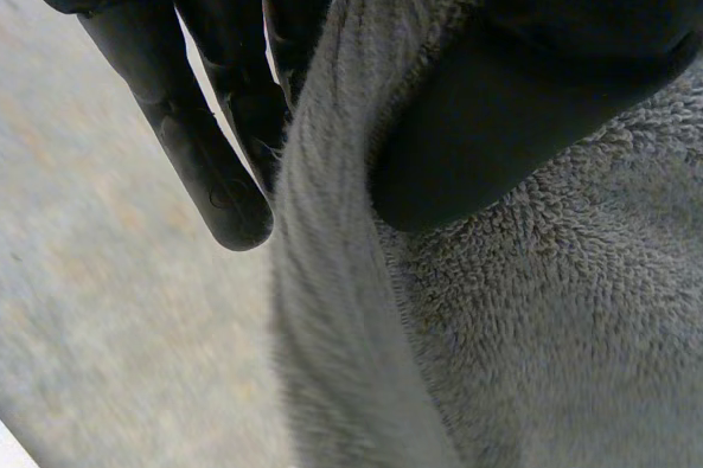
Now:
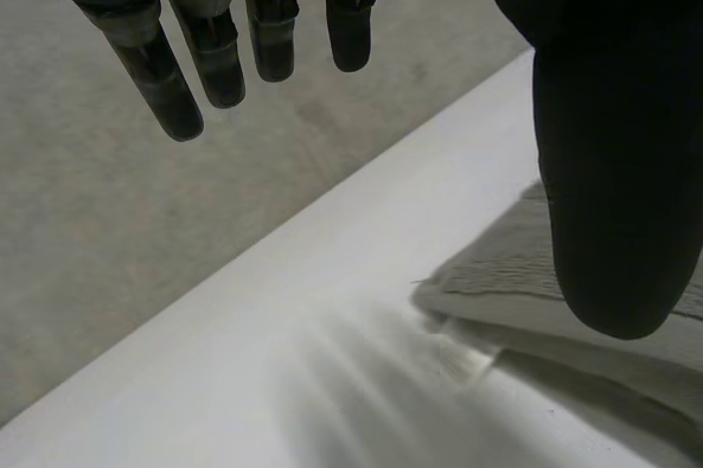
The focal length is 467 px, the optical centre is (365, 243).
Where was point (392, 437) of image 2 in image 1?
out of view
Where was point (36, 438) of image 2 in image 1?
out of view
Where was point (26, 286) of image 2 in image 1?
[199, 439]
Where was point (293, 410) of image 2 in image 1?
out of view
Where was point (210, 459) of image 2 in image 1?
out of view
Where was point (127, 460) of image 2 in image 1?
out of view
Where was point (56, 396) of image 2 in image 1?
out of view
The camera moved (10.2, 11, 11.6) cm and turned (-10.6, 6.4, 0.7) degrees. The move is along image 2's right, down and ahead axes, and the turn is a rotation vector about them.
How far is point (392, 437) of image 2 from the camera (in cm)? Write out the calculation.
Same point in image 1: out of view, so can't triangulate
Depth by eye ≈ 27.9 cm
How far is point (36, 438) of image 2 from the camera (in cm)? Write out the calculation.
Same point in image 1: out of view, so can't triangulate
Depth by eye ≈ 50.2 cm
